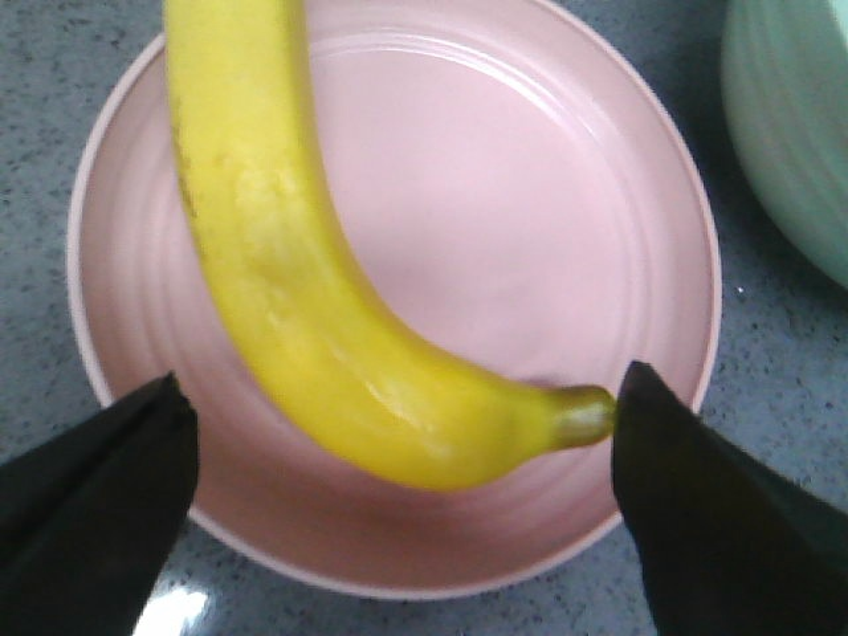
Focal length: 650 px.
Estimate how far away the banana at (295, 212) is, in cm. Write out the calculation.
True size ≈ 13.9 cm
Opposite edges: (167, 49), (502, 475)
Size in pixels = sqrt((502 - 167)^2 + (475 - 49)^2) = 542 px
Distance from the camera = focal length * true size / size in pixels = 650 * 13.9 / 542 = 16.7 cm
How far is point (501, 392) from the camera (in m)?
0.172
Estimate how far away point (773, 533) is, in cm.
7.2
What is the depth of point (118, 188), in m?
0.181
